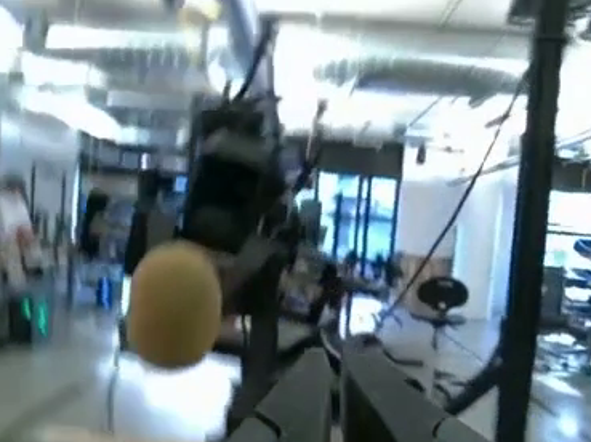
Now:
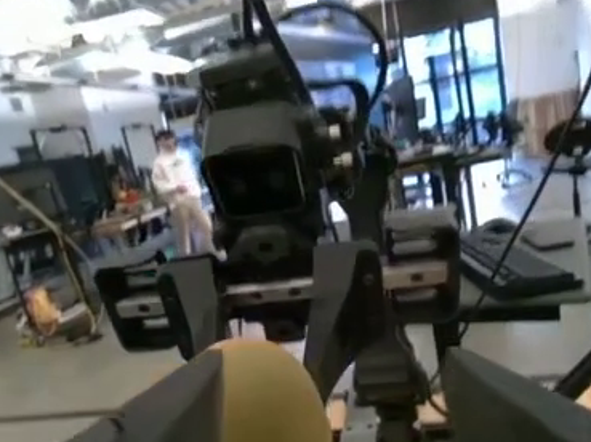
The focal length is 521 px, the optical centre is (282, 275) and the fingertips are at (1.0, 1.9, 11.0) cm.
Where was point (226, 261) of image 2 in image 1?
[182, 230]
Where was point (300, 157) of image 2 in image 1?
[262, 182]
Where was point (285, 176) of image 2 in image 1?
[249, 188]
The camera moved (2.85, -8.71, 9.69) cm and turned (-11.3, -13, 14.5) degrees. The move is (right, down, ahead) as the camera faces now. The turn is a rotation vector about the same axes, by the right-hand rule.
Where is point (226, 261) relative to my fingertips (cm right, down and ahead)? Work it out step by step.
Match in image 1: (182, 230)
Lens distortion: small
Without the rotation = (182, 230) rotated by (11.3, 13, -14.5) degrees = (278, 138)
Shift in y = 138 − 261 = -123 px
Pixels from centre = 138 − 275 = -137 px
Depth = (focal length × move down − pixels from centre × move ahead) / shift = (521 × (-8.71) − (-137) × 9.69) / (-123) = (-4537.91 − (-1327.53)) / (-123) = -3210.38 / (-123) = 26.1 cm
Right of the camera = (x − centre x) × depth / focal length = (226 − 282) × 26.1 / 521 = -2.8 cm
Down from the camera = (y − centre y) × depth / focal length = (261 − 275) × 26.1 / 521 = -0.7 cm
Offset = (right, down, depth) − fingertips = (-2.8, -0.7, 26.1) − (1.0, 1.9, 11.0) = (-3.8, -2.6, 15.1) cm
Between the fingers? no
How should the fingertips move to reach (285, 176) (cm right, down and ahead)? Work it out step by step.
Match in image 1: (249, 188)
Lens distortion: small
Without the rotation = (249, 188) rotated by (11.3, 13, -14.5) degrees = (333, 74)
Shift in y = 74 − 176 = -102 px
Pixels from centre = 74 − 275 = -201 px
Depth = (focal length × move down − pixels from centre × move ahead) / shift = (521 × (-8.71) − (-201) × 9.69) / (-102) = (-4537.91 − (-1947.69)) / (-102) = -2590.22 / (-102) = 25.4 cm
Right of the camera = (x − centre x) × depth / focal length = (285 − 282) × 25.4 / 521 = 0.1 cm
Down from the camera = (y − centre y) × depth / focal length = (176 − 275) × 25.4 / 521 = -4.8 cm
Offset = (right, down, depth) − fingertips = (0.1, -4.8, 25.4) − (1.0, 1.9, 11.0) = (-0.9, -6.7, 14.4) cm
Between the fingers? no
